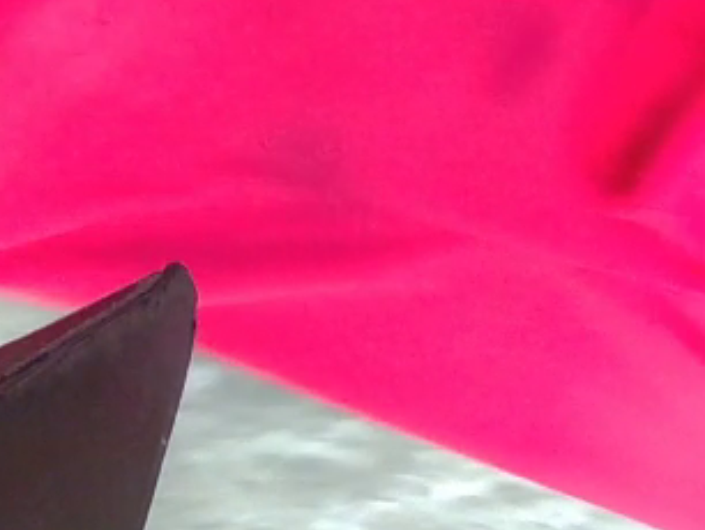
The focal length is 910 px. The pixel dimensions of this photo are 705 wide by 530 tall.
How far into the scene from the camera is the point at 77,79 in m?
0.21

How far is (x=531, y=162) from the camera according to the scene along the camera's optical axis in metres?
0.24

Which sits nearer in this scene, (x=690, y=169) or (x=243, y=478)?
(x=690, y=169)

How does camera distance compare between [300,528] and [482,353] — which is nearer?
[482,353]

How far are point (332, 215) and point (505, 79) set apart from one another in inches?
2.30

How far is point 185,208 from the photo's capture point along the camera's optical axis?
0.777ft

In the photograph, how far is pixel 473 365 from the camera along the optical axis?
0.28 metres

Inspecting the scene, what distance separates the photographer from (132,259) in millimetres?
243

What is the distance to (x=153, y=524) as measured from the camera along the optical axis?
297mm

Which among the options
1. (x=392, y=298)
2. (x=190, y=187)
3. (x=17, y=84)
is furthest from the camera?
(x=392, y=298)

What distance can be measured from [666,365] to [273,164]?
0.490ft

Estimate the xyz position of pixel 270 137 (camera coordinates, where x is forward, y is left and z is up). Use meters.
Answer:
(0.229, 0.020, 0.032)

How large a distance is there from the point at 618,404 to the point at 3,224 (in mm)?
194

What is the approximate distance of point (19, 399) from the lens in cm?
10.3

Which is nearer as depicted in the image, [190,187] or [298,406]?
[190,187]

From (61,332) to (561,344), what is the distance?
19.0 centimetres

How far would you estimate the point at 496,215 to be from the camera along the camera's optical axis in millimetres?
251

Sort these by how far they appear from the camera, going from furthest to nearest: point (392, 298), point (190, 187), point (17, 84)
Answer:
1. point (392, 298)
2. point (190, 187)
3. point (17, 84)

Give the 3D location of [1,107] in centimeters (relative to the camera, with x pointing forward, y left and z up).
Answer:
(21.5, 7.9, 3.6)

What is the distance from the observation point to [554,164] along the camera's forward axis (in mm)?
244

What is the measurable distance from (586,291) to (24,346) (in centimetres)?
18.8

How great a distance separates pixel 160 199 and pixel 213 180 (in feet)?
0.04

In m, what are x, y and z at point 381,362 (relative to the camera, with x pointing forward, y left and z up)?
(0.275, -0.009, -0.029)
